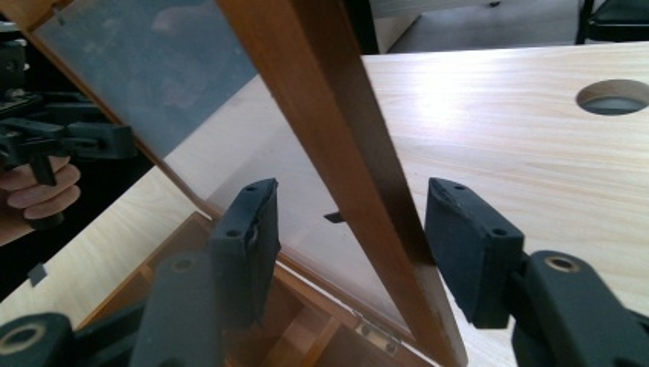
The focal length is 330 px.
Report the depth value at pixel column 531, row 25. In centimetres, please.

Pixel column 531, row 25 sits about 157.1 cm away.

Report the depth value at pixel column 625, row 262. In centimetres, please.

Pixel column 625, row 262 sits about 19.4 cm away.

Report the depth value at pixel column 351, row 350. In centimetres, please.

Pixel column 351, row 350 sits about 20.1 cm away.

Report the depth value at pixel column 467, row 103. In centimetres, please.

Pixel column 467, row 103 sits about 34.6 cm away.

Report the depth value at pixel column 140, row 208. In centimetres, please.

Pixel column 140, row 208 sits about 47.4 cm away.

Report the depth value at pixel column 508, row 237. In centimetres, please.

Pixel column 508, row 237 sits about 7.0 cm away.

